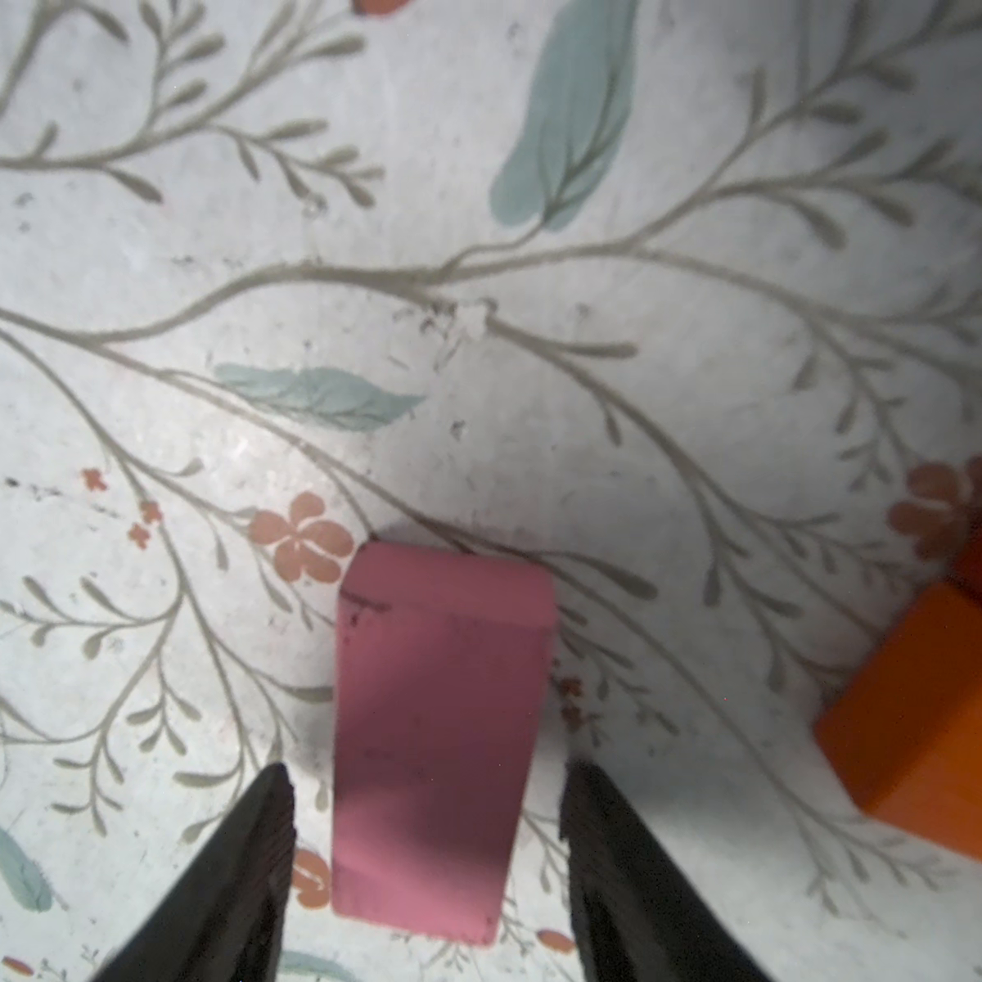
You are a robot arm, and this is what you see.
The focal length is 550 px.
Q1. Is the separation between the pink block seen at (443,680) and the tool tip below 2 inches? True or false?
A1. true

